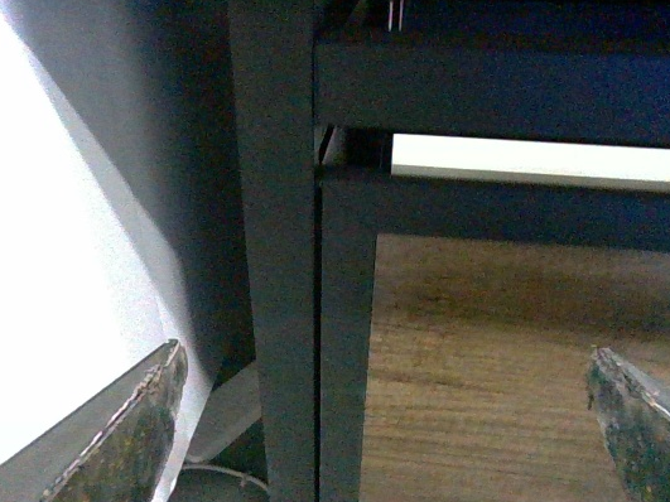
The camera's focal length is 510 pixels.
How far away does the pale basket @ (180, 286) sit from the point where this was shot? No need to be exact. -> No pale basket in this image.
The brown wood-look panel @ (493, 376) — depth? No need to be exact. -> 301 millimeters.
